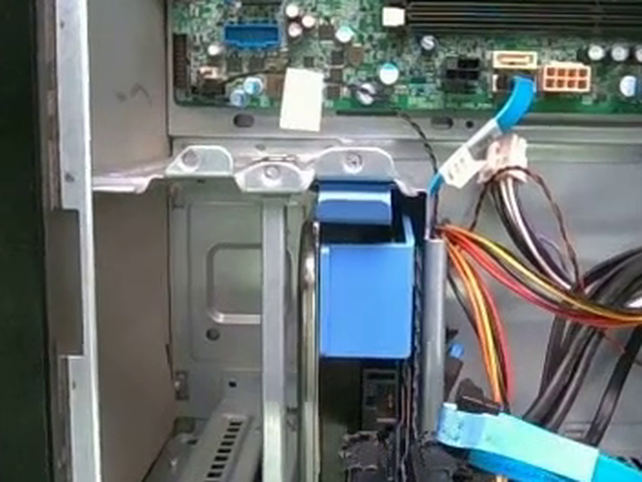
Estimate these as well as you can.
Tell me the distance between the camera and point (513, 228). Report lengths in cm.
The depth at point (513, 228) is 28.7 cm.
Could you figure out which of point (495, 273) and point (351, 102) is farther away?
Of the pair point (495, 273) and point (351, 102), the one farther out is point (351, 102).
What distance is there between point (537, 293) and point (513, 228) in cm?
Measured point to point, point (537, 293) and point (513, 228) are 3.7 cm apart.
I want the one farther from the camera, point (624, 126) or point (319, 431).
Of point (624, 126) and point (319, 431), the more remote from the camera is point (624, 126).
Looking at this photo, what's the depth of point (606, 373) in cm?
From the viewpoint of this photo, point (606, 373) is 32.2 cm away.
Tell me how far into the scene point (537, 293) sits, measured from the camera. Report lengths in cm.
Point (537, 293) sits 26.0 cm from the camera.
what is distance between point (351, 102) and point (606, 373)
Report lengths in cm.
Measured point to point, point (351, 102) and point (606, 373) are 16.7 cm apart.
